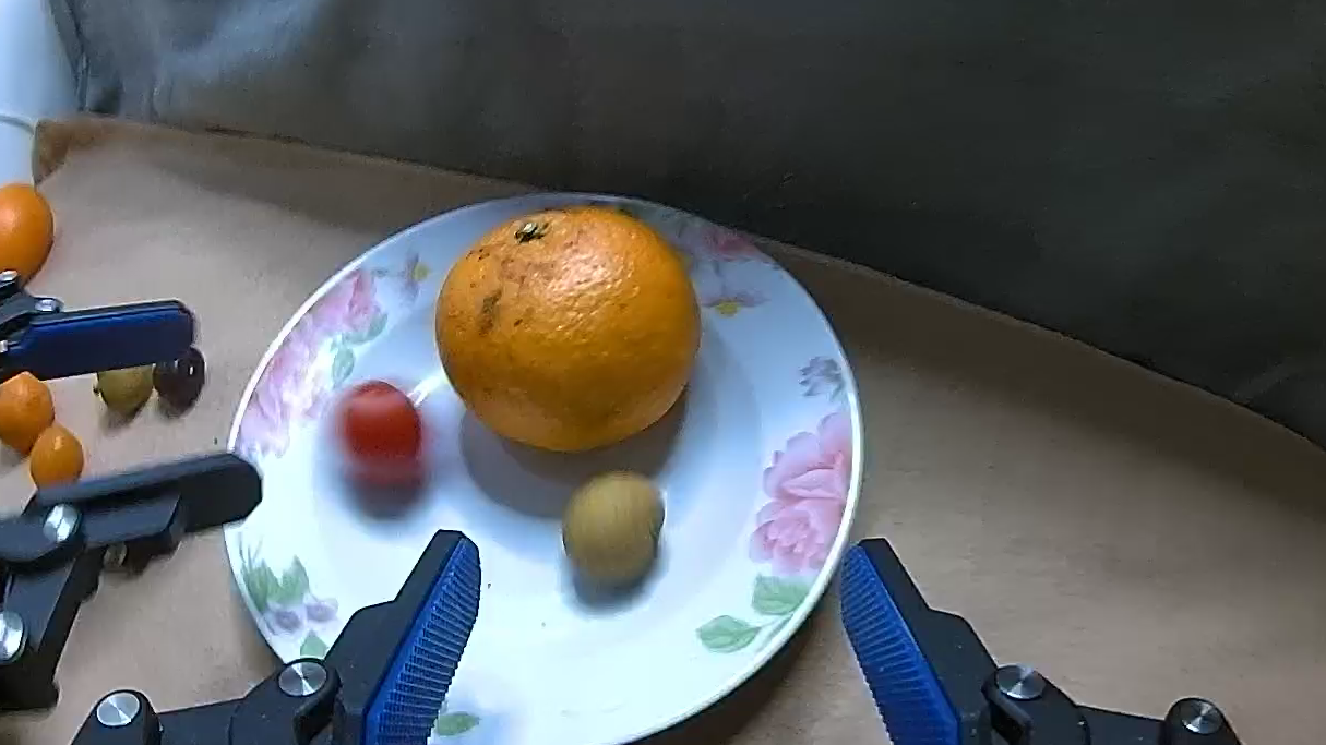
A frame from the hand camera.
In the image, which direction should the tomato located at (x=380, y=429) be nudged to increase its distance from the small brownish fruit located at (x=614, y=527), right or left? left
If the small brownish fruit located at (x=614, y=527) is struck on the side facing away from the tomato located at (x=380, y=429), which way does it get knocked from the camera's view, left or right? left
